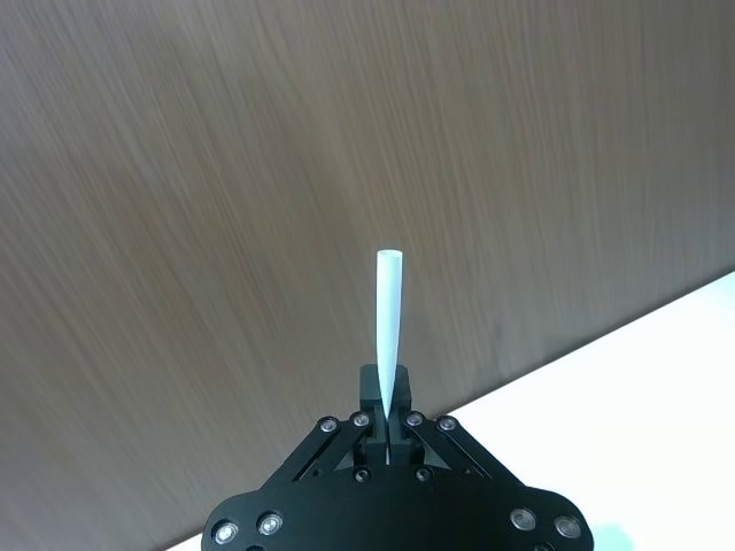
Euclidean distance the surface at [520, 381] to the surface at [586, 352]:
73 millimetres.
camera depth of the surface at [346, 161]:
340 millimetres.
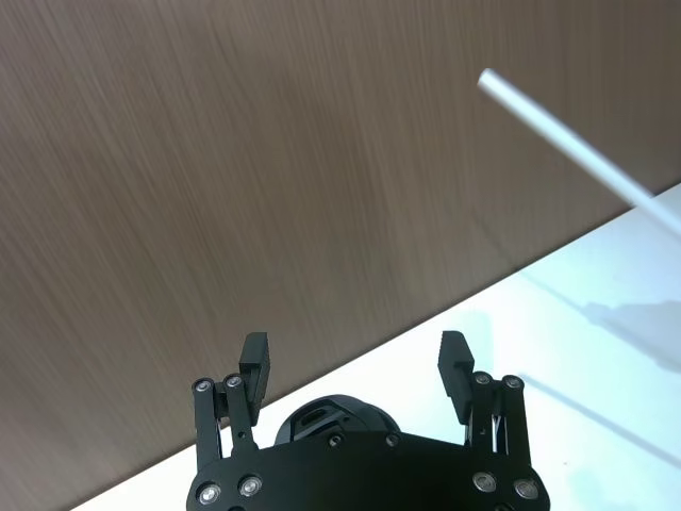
Euclidean distance the surface at [131, 88] to the surface at [37, 310]:
197 millimetres.
camera depth of the surface at [37, 310]:
343 millimetres.
